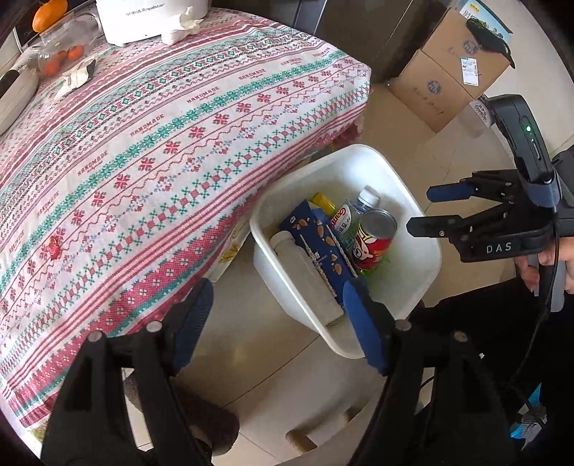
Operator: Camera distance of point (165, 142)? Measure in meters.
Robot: 0.179 m
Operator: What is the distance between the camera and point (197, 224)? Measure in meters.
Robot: 0.164 m
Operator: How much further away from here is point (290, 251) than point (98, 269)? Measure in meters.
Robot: 0.208 m
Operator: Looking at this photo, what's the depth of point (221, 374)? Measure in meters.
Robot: 0.378 m
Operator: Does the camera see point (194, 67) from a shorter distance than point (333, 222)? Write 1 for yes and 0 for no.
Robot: 1
